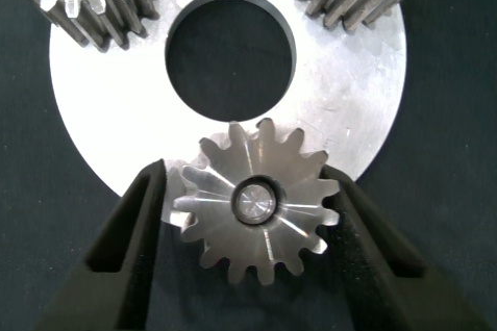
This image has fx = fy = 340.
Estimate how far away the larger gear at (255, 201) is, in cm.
10.2
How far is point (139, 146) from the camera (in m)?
0.131
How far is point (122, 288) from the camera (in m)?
0.074
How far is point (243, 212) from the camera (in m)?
0.104
